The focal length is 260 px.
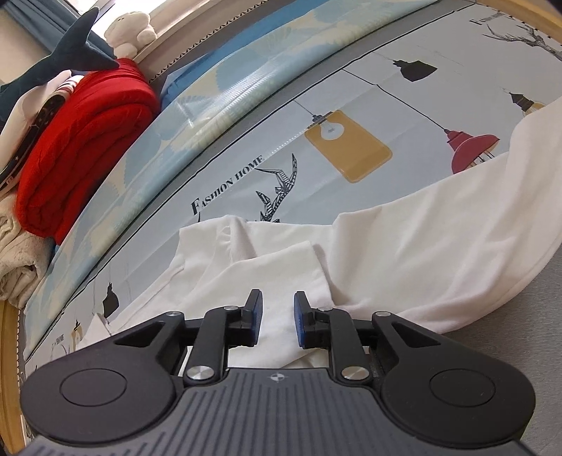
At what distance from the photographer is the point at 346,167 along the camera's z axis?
269mm

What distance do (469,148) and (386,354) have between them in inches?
9.78

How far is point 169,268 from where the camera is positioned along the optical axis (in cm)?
33.6

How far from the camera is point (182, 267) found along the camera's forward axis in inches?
12.75

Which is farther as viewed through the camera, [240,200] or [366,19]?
[366,19]

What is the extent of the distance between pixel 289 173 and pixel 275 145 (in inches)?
2.40

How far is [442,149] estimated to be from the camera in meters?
0.223

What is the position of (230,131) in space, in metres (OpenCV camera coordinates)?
(-0.080, -0.171, 0.405)

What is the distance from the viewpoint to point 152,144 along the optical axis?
524 mm

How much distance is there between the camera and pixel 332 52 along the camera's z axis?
377 millimetres

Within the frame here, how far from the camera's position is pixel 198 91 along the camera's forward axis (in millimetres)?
521

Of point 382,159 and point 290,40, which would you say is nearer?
point 382,159

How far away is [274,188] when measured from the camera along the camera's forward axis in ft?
0.997

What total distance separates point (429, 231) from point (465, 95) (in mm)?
197

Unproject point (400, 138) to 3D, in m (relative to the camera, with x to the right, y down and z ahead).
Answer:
(0.133, -0.107, 0.252)

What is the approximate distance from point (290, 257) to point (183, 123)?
43.8 cm

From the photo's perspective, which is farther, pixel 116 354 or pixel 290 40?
pixel 290 40
